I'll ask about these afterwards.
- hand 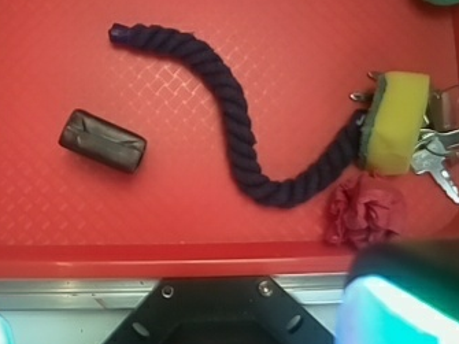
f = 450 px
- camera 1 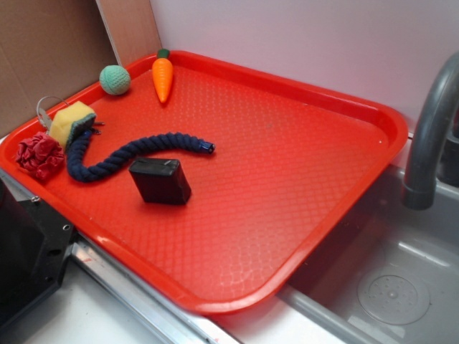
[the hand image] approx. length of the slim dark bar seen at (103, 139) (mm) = 51
